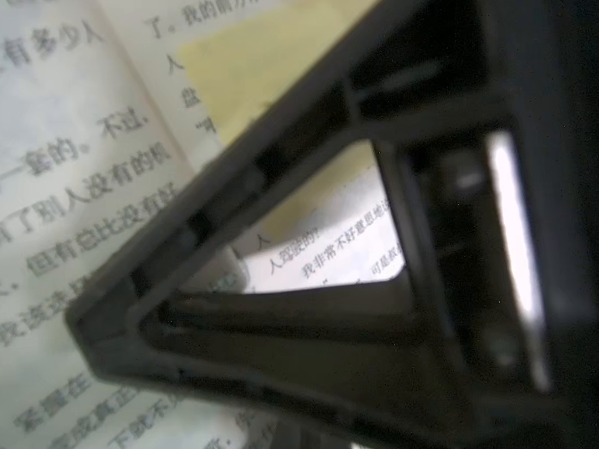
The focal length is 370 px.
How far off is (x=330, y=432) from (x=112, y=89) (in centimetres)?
7.9

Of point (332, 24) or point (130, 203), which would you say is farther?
point (332, 24)

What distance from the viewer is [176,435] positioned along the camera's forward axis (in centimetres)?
9.6

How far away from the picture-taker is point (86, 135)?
0.079 meters

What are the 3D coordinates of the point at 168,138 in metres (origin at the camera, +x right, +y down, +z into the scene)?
(-0.031, -0.020, 0.088)

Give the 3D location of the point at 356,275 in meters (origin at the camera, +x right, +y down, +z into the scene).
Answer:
(0.018, 0.015, 0.118)

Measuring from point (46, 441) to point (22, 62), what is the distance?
0.242ft

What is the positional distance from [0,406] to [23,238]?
32 mm

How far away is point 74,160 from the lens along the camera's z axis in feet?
0.257

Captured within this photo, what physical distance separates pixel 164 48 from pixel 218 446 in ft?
0.316

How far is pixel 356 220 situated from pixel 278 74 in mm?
48

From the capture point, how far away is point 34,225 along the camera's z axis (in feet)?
0.249

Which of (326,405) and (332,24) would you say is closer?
(326,405)

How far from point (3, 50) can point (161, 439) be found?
0.087m

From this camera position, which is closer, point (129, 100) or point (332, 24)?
point (129, 100)

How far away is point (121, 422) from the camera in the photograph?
8.9 centimetres

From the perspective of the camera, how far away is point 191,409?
9.7 centimetres

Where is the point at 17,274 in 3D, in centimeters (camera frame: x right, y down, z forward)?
(-5.6, 0.9, 7.6)

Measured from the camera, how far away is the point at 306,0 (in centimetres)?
10.3

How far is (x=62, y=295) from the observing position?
7.9 centimetres

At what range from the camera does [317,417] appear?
67mm
